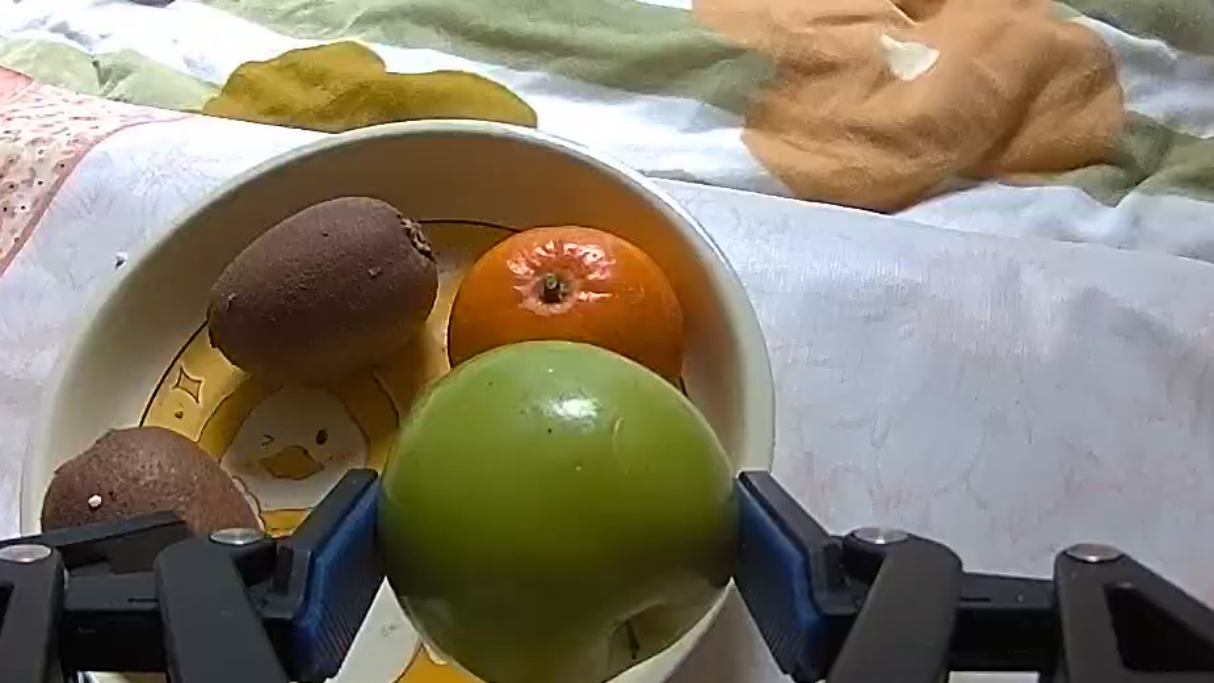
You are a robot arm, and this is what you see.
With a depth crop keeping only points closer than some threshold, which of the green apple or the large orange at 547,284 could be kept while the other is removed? The green apple.
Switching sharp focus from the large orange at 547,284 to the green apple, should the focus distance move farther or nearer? Nearer.
